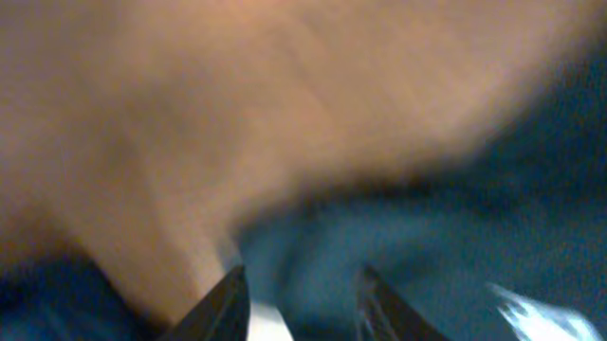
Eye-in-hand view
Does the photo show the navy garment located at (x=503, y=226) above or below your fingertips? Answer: Above
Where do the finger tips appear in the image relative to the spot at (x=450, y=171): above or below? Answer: Below
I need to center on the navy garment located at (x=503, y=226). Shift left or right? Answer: Right
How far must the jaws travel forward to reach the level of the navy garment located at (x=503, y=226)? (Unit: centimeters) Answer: ~4.5 centimetres
